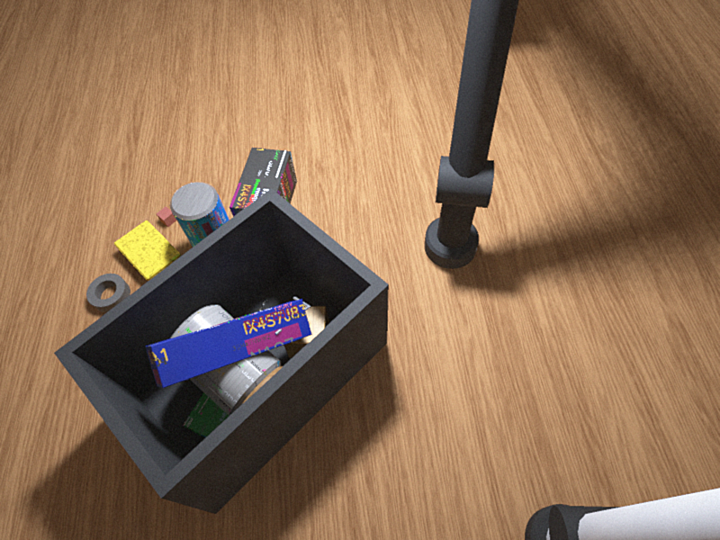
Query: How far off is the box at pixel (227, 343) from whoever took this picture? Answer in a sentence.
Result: The photo places the box at pixel (227, 343) at a depth of 55.9 cm.
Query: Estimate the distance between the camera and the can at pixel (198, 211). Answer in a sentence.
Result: The z-distance from the camera to the can at pixel (198, 211) is 67.2 cm.
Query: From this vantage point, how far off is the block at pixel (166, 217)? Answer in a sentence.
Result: From the lens, the block at pixel (166, 217) is about 79.7 cm away.
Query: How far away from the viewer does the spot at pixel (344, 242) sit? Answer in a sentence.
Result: The camera is separated from the spot at pixel (344, 242) by 78.4 cm.
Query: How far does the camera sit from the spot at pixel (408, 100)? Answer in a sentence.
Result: The estimated depth of the spot at pixel (408, 100) from the camera is 94.0 cm.
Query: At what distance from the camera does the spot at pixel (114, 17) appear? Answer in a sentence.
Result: The camera sees the spot at pixel (114, 17) at a depth of 111.0 cm.
